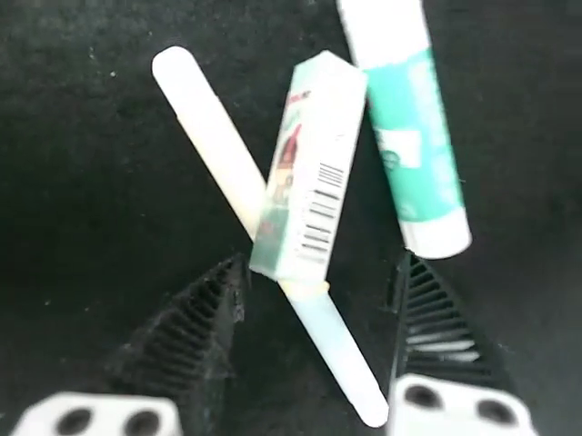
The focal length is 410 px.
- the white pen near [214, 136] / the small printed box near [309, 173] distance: 3 centimeters
